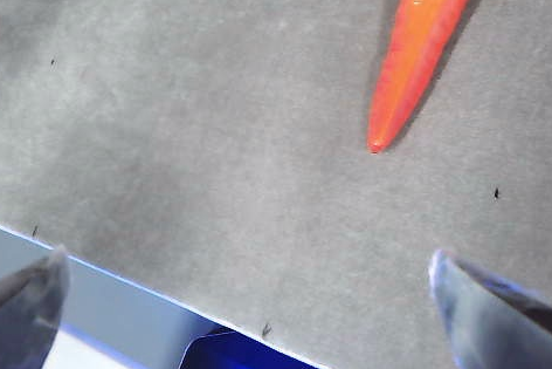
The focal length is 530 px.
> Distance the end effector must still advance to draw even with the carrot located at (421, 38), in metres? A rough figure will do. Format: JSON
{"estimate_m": 0.22}
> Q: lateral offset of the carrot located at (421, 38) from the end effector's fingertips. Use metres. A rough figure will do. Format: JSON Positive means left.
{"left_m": -0.10}
